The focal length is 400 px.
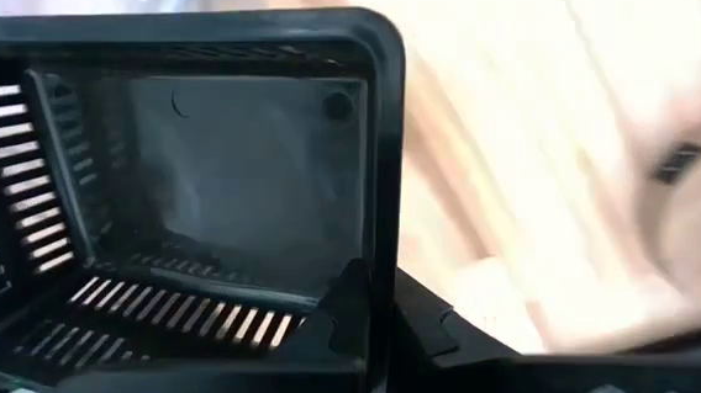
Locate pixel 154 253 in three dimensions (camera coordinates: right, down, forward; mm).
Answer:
(-85, 25, 169)

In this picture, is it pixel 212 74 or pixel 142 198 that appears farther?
pixel 142 198

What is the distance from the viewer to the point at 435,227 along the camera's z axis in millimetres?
333

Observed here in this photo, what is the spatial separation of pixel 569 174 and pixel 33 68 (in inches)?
12.69

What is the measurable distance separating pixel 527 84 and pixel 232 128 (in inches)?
9.14

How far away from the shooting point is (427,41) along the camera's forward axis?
296 mm

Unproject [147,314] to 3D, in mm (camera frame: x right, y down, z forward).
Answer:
(-78, 45, 148)

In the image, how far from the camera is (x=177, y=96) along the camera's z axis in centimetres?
14.3

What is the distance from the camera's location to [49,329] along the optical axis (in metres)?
0.14

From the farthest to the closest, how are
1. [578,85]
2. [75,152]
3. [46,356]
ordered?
1. [578,85]
2. [75,152]
3. [46,356]

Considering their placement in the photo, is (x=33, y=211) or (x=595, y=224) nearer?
(x=33, y=211)

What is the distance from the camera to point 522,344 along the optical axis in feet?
1.14

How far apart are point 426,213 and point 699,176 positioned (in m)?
0.18

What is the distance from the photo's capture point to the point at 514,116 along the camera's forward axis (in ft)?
0.98

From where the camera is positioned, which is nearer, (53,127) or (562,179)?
(53,127)

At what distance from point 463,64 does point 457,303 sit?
197 millimetres

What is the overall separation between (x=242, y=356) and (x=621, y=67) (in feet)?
0.98

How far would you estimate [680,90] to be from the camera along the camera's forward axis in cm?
27.4

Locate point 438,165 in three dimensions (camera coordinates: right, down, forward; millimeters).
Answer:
(69, -24, 319)

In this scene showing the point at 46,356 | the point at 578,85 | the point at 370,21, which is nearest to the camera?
the point at 370,21

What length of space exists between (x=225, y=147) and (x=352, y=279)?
0.08m

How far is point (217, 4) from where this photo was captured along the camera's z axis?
31.9 cm

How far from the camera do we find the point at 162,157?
154 mm
